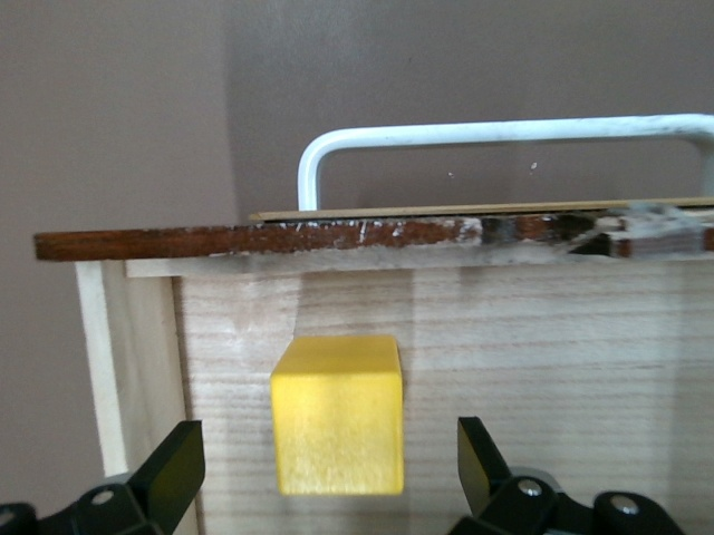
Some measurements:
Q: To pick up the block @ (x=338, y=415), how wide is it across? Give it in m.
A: It measures about 0.048 m.
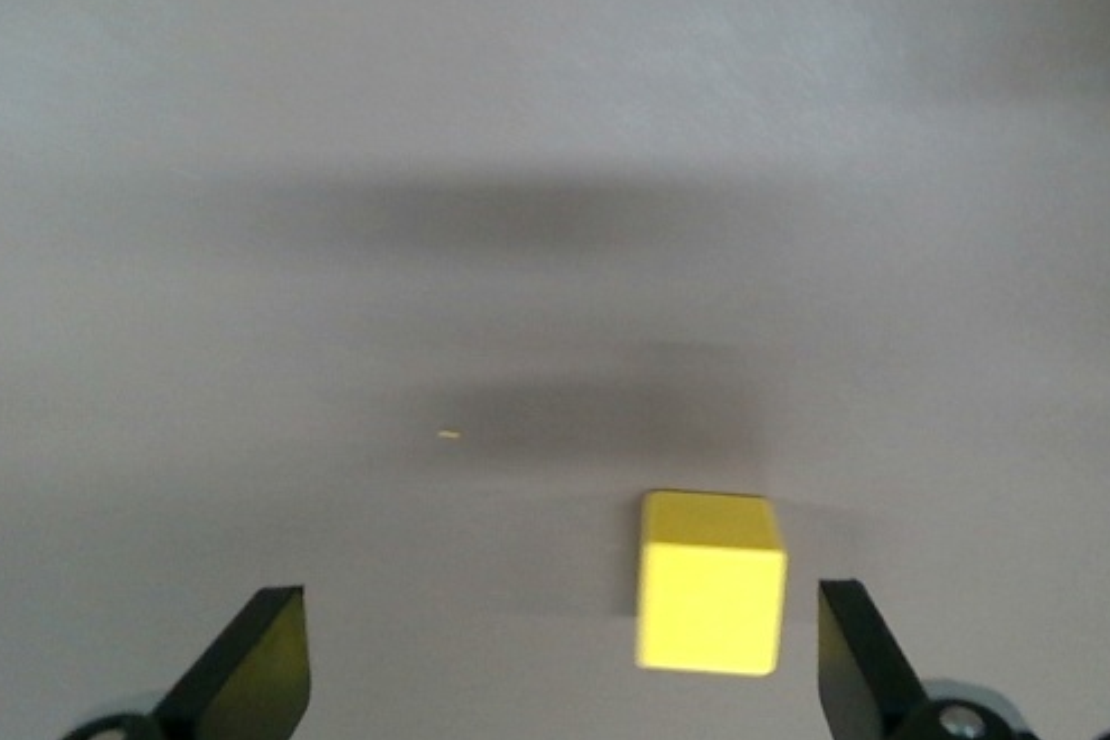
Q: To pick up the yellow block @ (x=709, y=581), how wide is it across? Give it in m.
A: It measures about 0.053 m.
